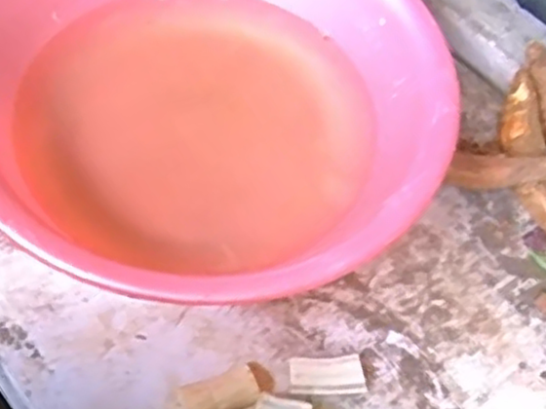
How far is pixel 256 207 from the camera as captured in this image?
0.626 metres

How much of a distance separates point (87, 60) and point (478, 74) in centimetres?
41.8

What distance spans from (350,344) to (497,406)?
12.3 centimetres

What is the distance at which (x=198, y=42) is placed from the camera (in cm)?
70.8

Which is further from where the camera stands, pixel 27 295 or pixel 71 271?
pixel 27 295

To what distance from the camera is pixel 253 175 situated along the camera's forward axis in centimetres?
64.6

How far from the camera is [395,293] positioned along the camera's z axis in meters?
0.617

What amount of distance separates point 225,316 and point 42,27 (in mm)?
328

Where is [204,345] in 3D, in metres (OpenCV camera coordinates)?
(-0.055, 0.112, 0.565)

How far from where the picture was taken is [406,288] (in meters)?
0.621

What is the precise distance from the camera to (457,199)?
680 millimetres

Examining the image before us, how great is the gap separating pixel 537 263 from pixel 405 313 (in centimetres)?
13.7

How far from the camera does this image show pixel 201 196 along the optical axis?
2.071 feet

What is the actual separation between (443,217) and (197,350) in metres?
0.260

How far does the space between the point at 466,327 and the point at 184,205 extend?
26.0 centimetres

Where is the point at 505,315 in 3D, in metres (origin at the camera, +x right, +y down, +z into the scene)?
(0.195, 0.094, 0.618)

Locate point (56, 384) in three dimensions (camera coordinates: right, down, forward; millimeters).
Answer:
(-167, 138, 534)

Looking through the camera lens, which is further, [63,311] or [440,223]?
[440,223]

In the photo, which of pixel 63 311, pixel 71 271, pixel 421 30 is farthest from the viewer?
pixel 421 30

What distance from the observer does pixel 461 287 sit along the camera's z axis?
2.056ft

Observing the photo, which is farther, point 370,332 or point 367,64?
point 367,64

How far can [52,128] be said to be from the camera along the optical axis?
63.7cm

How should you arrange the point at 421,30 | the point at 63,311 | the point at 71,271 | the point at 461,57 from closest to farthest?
the point at 71,271, the point at 63,311, the point at 421,30, the point at 461,57
